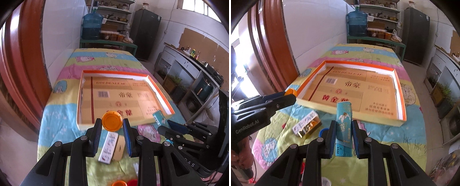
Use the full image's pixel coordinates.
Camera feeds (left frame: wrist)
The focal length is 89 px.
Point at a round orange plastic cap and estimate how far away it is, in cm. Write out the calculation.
Pixel: (112, 121)
Opposite edges: (111, 131), (112, 110)
Apparent size = sqrt((112 - 111)^2 + (131 - 110)^2) = 21 px
Real size: about 3.1 cm
Depth = focal length * real size / apparent size = 89 * 3.1 / 21 = 13.1 cm
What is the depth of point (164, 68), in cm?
143.2
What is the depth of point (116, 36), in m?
1.030
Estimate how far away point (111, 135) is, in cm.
19.1
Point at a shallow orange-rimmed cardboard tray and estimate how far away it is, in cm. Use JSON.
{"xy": [160, 91], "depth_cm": 32.0}
